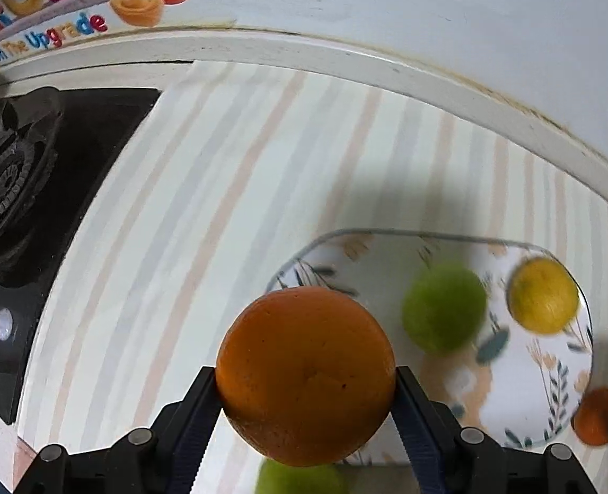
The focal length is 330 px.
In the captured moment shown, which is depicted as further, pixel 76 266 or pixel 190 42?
pixel 190 42

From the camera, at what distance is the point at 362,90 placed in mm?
312

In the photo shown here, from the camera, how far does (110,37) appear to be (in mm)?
326

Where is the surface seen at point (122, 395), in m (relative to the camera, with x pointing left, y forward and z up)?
(0.146, 0.210, -0.114)

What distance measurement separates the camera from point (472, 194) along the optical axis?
0.27 m

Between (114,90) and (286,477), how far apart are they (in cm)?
44.4

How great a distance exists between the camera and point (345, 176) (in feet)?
0.90

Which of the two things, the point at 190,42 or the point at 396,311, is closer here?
the point at 396,311

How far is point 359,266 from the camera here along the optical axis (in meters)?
0.23

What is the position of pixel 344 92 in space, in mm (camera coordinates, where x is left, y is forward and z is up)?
(-41, 311, 162)

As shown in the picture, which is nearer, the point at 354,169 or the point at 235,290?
the point at 235,290

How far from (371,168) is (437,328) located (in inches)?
6.08

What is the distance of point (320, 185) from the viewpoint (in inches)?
10.65

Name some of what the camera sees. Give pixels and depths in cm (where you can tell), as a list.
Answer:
- dull orange (305, 377): 8.7 cm
- green fruit (443, 308): 17.6 cm
- floral tray (539, 403): 19.0 cm
- yellow fruit (543, 293): 17.9 cm
- darker orange fruit (599, 415)
- striped counter (194, 202): 26.8 cm

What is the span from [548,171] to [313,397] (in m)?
0.36

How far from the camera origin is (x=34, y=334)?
0.23 m

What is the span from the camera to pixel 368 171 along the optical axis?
27.5 cm

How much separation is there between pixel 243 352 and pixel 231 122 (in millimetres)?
263
